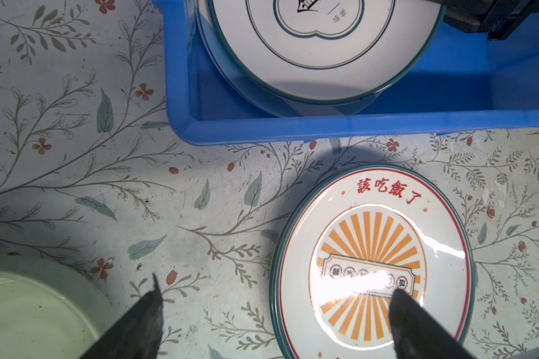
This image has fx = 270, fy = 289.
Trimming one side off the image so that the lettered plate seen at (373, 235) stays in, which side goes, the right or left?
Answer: Left.
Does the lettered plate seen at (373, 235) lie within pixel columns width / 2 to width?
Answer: Yes.
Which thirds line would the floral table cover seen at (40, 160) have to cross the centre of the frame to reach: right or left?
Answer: Right.
